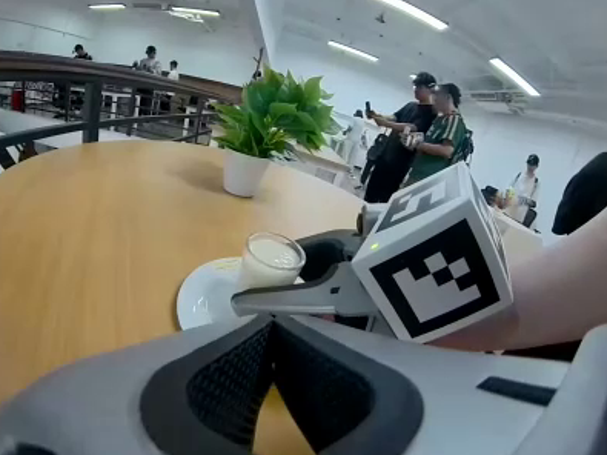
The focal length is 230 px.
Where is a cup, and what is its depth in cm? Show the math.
Pixel: (274, 260)
Opposite edges: (242, 261), (305, 261)
Size in pixels = 305 - 242 = 63 px
Physical size ≈ 5.4 cm
Depth = focal length * physical size / size in pixels = 230 * 5.4 / 63 = 19.7 cm
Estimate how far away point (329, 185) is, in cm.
86.7
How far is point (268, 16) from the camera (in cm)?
301.5
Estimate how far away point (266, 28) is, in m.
3.198
